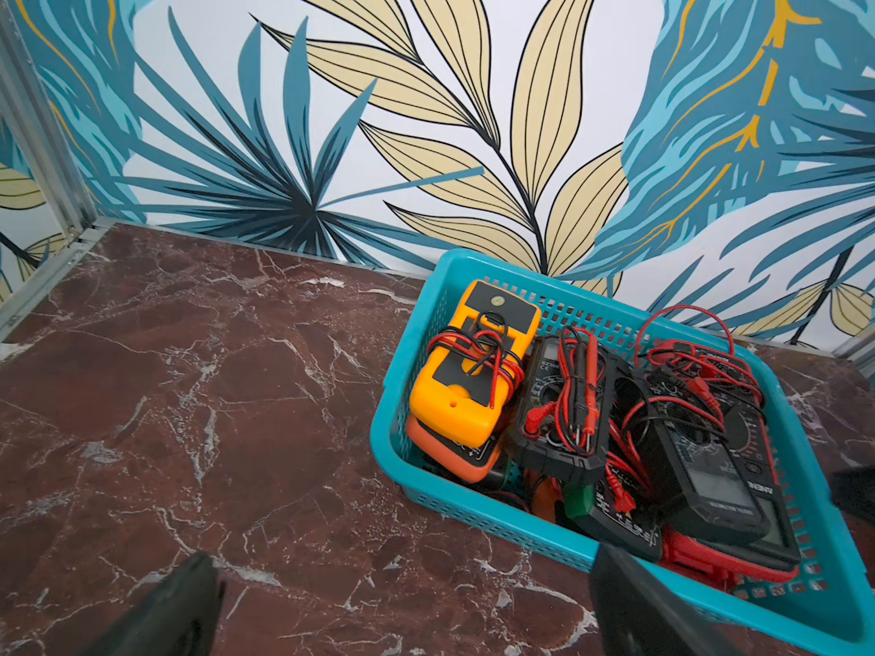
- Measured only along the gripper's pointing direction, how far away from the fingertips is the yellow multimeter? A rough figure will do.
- Approximately 16 cm.
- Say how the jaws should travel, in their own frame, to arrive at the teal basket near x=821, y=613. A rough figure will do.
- Go 29 cm to the right, 19 cm down and 10 cm forward.
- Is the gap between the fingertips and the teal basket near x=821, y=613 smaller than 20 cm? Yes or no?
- No.
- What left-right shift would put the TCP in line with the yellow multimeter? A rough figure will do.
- Something like 3 cm to the right.
